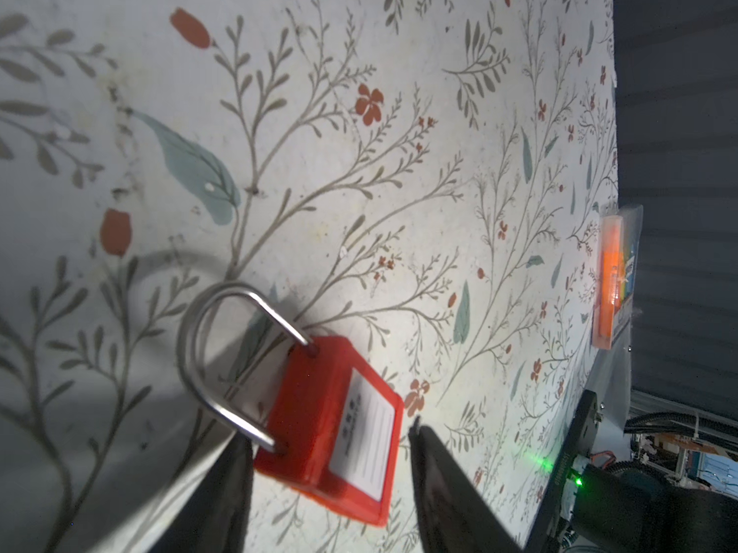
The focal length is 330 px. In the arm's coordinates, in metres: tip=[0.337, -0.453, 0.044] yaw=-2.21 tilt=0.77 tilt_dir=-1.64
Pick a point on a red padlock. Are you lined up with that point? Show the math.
Red padlock: at (334, 432)
Spot straight below the gripper: (329, 449)
Gap right in the picture: about 0.001 m
Gap up in the picture: about 0.003 m
Picture right, in the arm's axes = (cos(yaw), sin(yaw)) = (cos(-2.21), sin(-2.21)) = (-0.597, -0.803)
Picture up, in the arm's axes = (-sin(yaw), cos(yaw)) = (0.803, -0.597)
Move = gap right * picture right + gap up * picture up = 0.001 * (-0.597, -0.803) + 0.003 * (0.803, -0.597) = (0.002, -0.003) m
Target = tip + move = (0.337, -0.453) + (0.002, -0.003) = (0.339, -0.456) m
Distance to move = sqrt(0.002^2 + (-0.003)^2) = 0.004 m
Lined up (within 0.02 m)? 0.004 < 0.02, so yes
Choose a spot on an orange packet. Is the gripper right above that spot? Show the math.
Orange packet: at (611, 281)
Spot straight below the gripper: (329, 449)
Gap right in the picture: about 0.399 m
Gap up in the picture: about 0.005 m
Picture right, in the arm's axes = (cos(yaw), sin(yaw)) = (cos(-2.21), sin(-2.21)) = (-0.597, -0.803)
Picture up, in the arm's axes = (-sin(yaw), cos(yaw)) = (0.803, -0.597)
Move = gap right * picture right + gap up * picture up = 0.399 * (-0.597, -0.803) + 0.005 * (0.803, -0.597) = (-0.234, -0.323) m
Target = tip + move = (0.337, -0.453) + (-0.234, -0.323) = (0.103, -0.776) m
Distance to move = sqrt((-0.234)^2 + (-0.323)^2) = 0.399 m
Lined up (within 0.02 m)? 0.399 >= 0.02, so no
